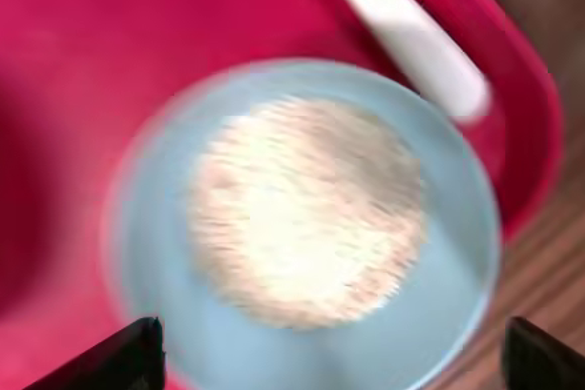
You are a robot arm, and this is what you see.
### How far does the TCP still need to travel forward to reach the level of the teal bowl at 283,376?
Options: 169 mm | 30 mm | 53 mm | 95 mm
53 mm

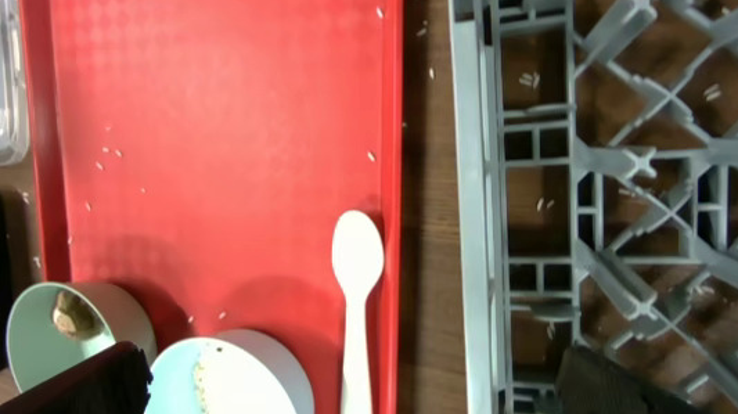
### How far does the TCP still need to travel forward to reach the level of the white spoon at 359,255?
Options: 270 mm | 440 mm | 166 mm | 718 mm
166 mm

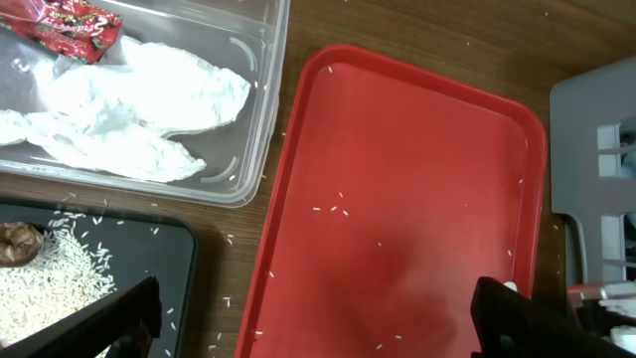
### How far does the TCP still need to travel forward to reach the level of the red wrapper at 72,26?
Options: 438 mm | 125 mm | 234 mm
234 mm

